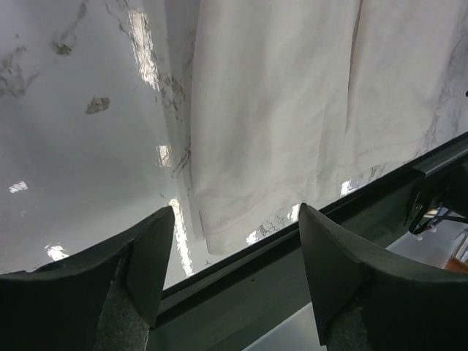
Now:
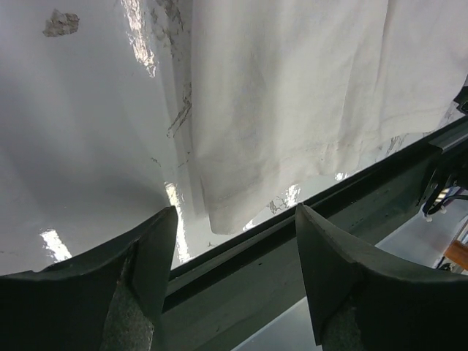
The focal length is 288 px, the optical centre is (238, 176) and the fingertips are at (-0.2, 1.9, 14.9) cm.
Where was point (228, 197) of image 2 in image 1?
[222, 223]
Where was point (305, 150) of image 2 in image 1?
[288, 183]
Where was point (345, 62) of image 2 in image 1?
[317, 115]
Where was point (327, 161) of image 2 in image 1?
[308, 192]
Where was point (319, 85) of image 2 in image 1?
[296, 133]
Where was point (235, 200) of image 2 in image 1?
[228, 226]
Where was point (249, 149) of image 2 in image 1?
[240, 185]
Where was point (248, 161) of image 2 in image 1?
[239, 194]
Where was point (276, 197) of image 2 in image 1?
[265, 221]
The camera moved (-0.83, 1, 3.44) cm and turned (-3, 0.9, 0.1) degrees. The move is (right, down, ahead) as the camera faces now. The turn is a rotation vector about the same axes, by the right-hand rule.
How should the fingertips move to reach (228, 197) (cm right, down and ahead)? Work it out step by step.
Same point in image 1: (222, 223)
Lens distortion: small
With the camera's turn undone = (222, 223) rotated by (3, -0.9, -0.1) degrees = (218, 208)
Disparity in y = 208 - 197 = 11 px
Pixels from centre = 208 - 176 = 32 px
Depth = (focal length * move down - pixels from centre * move ahead) / disparity = (288 * 1 - 32 * 3.44) / 11 = (288 - 110.08) / 11 = 177.92 / 11 = 16.2 cm
Right of the camera = (x - centre x) * depth / focal length = (228 - 238) * 16.2 / 288 = -0.6 cm
Down from the camera = (y - centre y) * depth / focal length = (197 - 176) * 16.2 / 288 = 1.2 cm
Offset = (right, down, depth) - fingertips = (-0.6, 1.2, 16.2) - (-0.2, 1.9, 14.9) = (-0.4, -0.7, 1.3) cm
Between the fingers? maybe
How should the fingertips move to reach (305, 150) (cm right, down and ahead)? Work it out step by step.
Same point in image 1: (288, 183)
Lens distortion: small
With the camera's turn undone = (288, 183) rotated by (3, -0.9, -0.1) degrees = (283, 168)
Disparity in x = 283 - 305 = -22 px
Pixels from centre = 283 - 238 = 45 px
Depth = (focal length * move right - pixels from centre * move ahead) / disparity = (288 * (-0.83) - 45 * 3.44) / (-22) = (-239.04 - 154.8) / (-22) = -393.84 / (-22) = 17.9 cm
Right of the camera = (x - centre x) * depth / focal length = (305 - 238) * 17.9 / 288 = 4.2 cm
Down from the camera = (y - centre y) * depth / focal length = (150 - 176) * 17.9 / 288 = -1.6 cm
Offset = (right, down, depth) - fingertips = (4.2, -1.6, 17.9) - (-0.2, 1.9, 14.9) = (4.4, -3.5, 3.0) cm
Between the fingers? no
